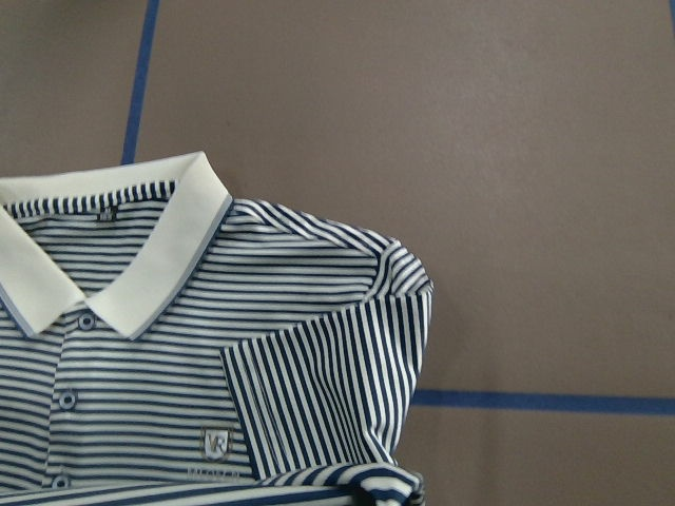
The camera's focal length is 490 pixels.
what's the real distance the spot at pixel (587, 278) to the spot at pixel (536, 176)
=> 2.9 in
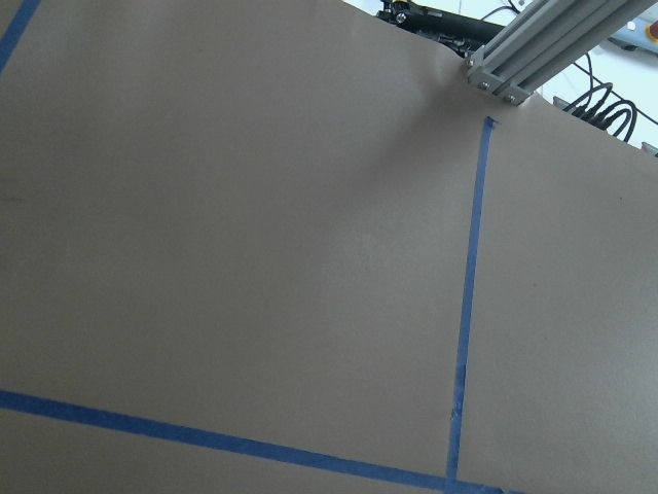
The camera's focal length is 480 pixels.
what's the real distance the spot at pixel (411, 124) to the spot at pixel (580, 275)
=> 8.9 in
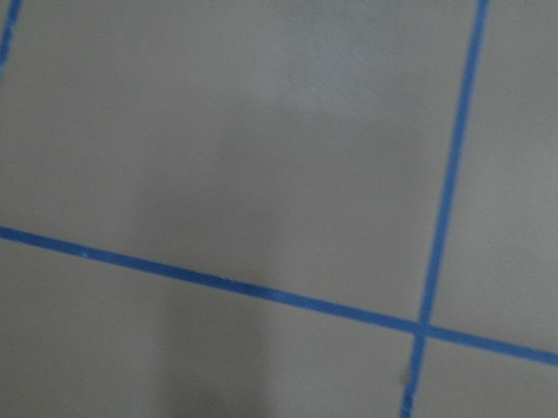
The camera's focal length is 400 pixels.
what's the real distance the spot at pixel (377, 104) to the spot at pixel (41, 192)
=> 11.6 in
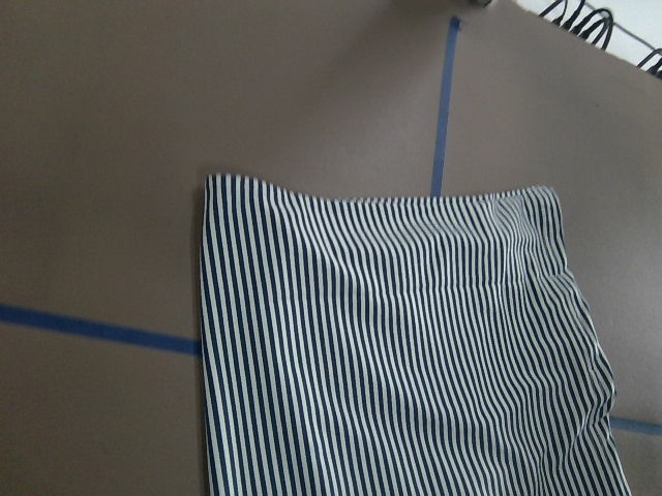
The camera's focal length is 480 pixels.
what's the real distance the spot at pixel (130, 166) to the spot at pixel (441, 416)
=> 11.0 in
